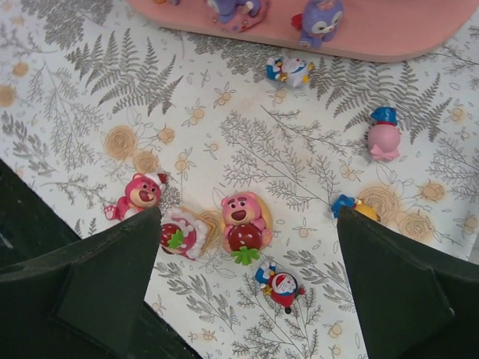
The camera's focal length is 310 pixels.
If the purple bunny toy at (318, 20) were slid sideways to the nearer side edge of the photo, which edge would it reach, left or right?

right

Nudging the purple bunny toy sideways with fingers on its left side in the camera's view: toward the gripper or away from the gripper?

away from the gripper

